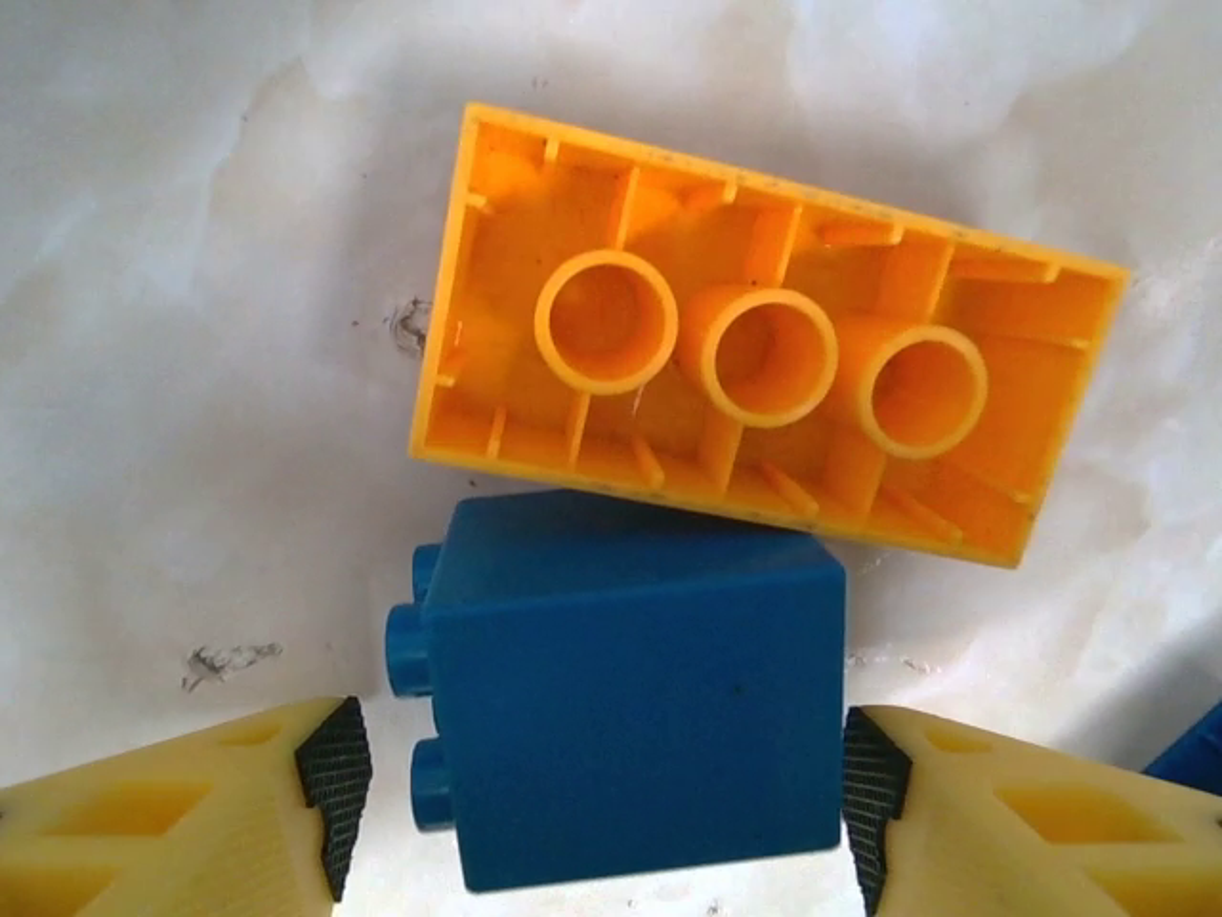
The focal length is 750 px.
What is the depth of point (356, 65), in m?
0.081
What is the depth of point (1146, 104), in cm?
8.9
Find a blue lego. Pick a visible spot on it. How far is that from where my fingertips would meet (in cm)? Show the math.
Where the fingertips would meet: pixel (604, 739), depth ≈ 9.4 cm
Blue lego: pixel (631, 663), depth ≈ 6.8 cm
Forward = object depth − fingertip depth = 6.8 − 9.4 = -2.6 cm
Right of the fingertips ≈ 0.2 cm
Down from the fingertips ≈ -1.6 cm
Distance = √(forward² + right² + down²) = √((-2.6)² + 0.2² + (-1.6)²) = 3.1 cm
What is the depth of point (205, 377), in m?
0.089
